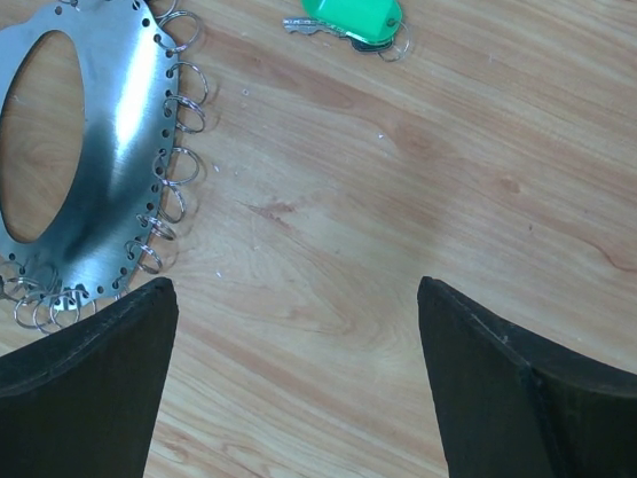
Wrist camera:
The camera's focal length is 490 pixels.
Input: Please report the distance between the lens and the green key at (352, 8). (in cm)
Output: 22.1 cm
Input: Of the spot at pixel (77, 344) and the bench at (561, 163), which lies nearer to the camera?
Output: The spot at pixel (77, 344)
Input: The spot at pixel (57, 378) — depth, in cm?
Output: 7.6 cm
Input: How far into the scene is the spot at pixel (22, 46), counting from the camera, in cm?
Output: 24.9 cm
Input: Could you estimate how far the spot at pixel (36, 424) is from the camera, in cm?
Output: 7.0 cm
